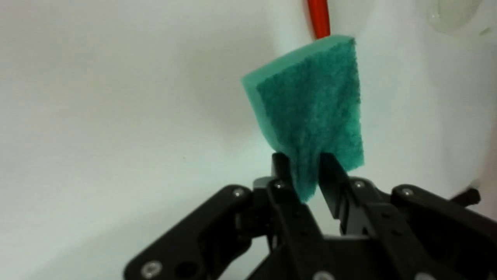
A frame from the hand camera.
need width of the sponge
The real-world width of the sponge is close to 57 mm.
